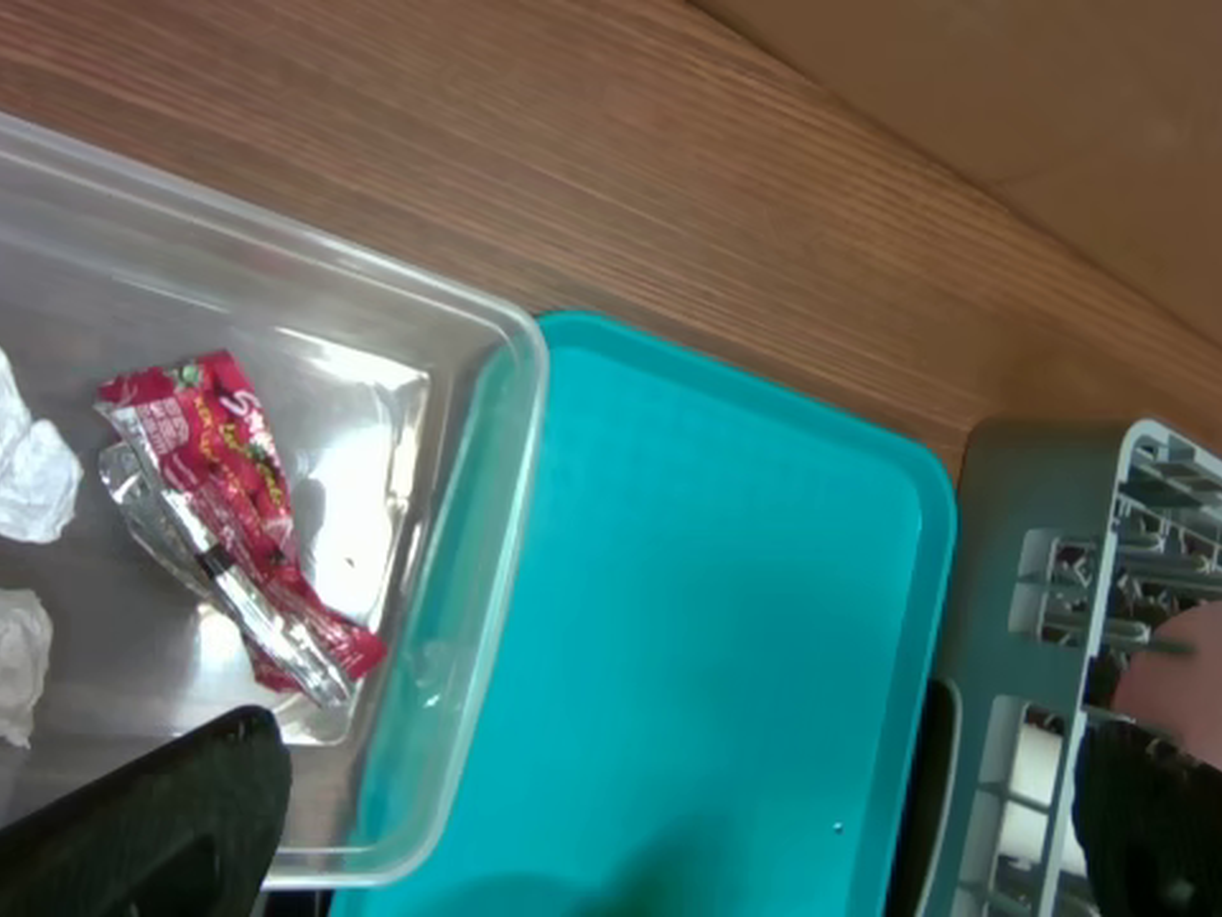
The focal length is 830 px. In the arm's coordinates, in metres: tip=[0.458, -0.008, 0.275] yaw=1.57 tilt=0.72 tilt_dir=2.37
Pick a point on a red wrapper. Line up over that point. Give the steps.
Red wrapper: at (187, 406)
Where the gripper would land: (320, 560)
Gap right in the image ≈ -0.049 m
Gap up in the image ≈ 0.057 m
Image right, in the arm's axes = (cos(yaw), sin(yaw)) = (cos(1.57), sin(1.57)) = (0.001, 1.000)
Image up, in the arm's axes = (-sin(yaw), cos(yaw)) = (-1.000, 0.001)
Move = gap right * image right + gap up * image up = -0.049 * (0.001, 1.000) + 0.057 * (-1.000, 0.001) = (-0.057, -0.049) m
New position = tip + move = (0.458, -0.008) + (-0.057, -0.049) = (0.401, -0.057) m
Distance to move = sqrt((-0.057)^2 + (-0.049)^2) = 0.075 m
Already lined up (within 0.02 m)? 0.075 >= 0.02, so no
